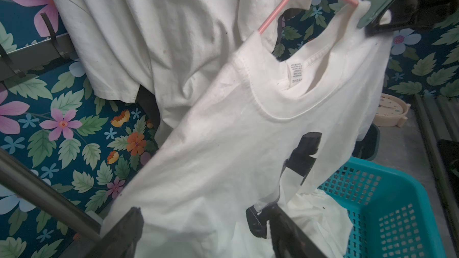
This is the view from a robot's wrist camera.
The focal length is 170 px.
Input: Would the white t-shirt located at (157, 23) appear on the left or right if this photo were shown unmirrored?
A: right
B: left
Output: B: left
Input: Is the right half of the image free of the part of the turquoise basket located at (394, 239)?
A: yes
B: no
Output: B: no
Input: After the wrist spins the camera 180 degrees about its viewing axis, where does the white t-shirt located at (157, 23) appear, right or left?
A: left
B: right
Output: B: right
